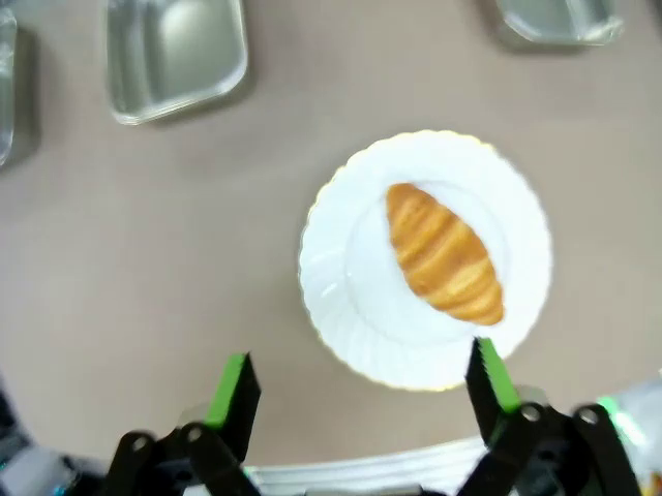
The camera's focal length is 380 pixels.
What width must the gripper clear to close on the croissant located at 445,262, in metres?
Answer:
0.066m wide.
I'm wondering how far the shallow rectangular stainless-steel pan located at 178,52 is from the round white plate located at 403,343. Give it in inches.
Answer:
13.5in or so.
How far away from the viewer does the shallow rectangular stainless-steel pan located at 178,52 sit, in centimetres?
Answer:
Around 29.7cm.
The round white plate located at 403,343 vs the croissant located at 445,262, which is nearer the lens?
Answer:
The croissant is closest.
